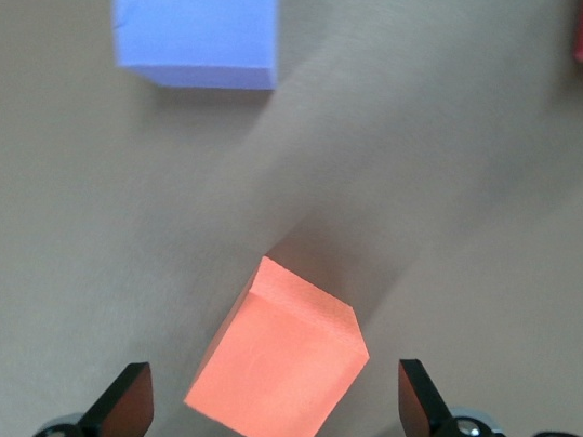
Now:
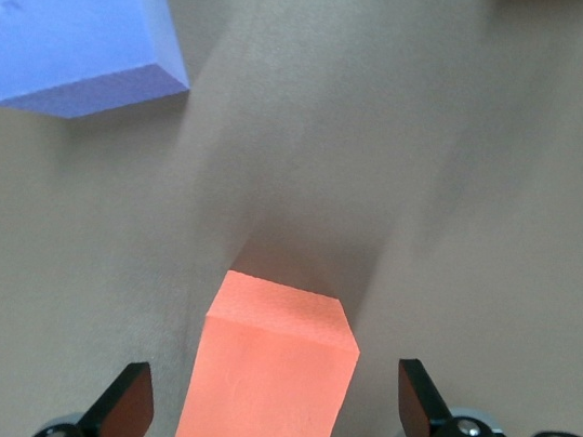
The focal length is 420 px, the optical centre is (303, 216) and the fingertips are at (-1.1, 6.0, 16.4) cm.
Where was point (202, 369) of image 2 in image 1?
[231, 336]
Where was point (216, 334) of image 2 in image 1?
[252, 310]
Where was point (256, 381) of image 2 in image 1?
[275, 358]
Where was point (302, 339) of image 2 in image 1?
[323, 333]
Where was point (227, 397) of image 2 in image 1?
[246, 366]
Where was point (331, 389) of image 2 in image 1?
[336, 383]
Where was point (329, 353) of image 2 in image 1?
[343, 351]
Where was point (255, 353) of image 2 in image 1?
[281, 334]
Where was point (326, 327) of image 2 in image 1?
[342, 328]
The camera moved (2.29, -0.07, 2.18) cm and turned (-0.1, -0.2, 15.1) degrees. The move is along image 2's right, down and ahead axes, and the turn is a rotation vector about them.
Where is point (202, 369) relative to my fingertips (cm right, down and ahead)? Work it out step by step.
In image 1: (231, 336)
Lens distortion: small
With the camera's turn undone = (231, 336) rotated by (0.1, 0.2, -15.1) degrees = (266, 350)
Disparity in x = 266 − 202 = 64 px
Pixels from centre = 266 − 303 = -37 px
Depth = (focal length × move right − pixels from centre × move ahead) ÷ disparity = (420 × 2.29 − (-37) × 2.18) ÷ 64 = (961.8 − (-80.66)) ÷ 64 = 1042.46 ÷ 64 = 16.3 cm
Right of the camera = (x − centre x) × depth ÷ focal length = (202 − 303) × 16.3 ÷ 420 = -3.9 cm
Down from the camera = (y − centre y) × depth ÷ focal length = (369 − 216) × 16.3 ÷ 420 = 5.9 cm
Offset = (right, down, depth) − fingertips = (-3.9, 5.9, 16.3) − (-1.1, 6.0, 16.4) = (-2.8, -0.1, -0.1) cm
Between the fingers? maybe
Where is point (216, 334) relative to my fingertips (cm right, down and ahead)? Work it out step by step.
In image 1: (252, 310)
Lens distortion: small
With the camera's turn undone = (252, 310) rotated by (0.1, 0.2, -15.1) degrees = (280, 319)
Disparity in x = 280 − 216 = 64 px
Pixels from centre = 280 − 303 = -23 px
Depth = (focal length × move right − pixels from centre × move ahead) ÷ disparity = (420 × 2.29 − (-23) × 2.18) ÷ 64 = (961.8 − (-50.14)) ÷ 64 = 1011.94 ÷ 64 = 15.8 cm
Right of the camera = (x − centre x) × depth ÷ focal length = (216 − 303) × 15.8 ÷ 420 = -3.3 cm
Down from the camera = (y − centre y) × depth ÷ focal length = (334 − 216) × 15.8 ÷ 420 = 4.4 cm
Offset = (right, down, depth) − fingertips = (-3.3, 4.4, 15.8) − (-1.1, 6.0, 16.4) = (-2.2, -1.6, -0.6) cm
Between the fingers? maybe
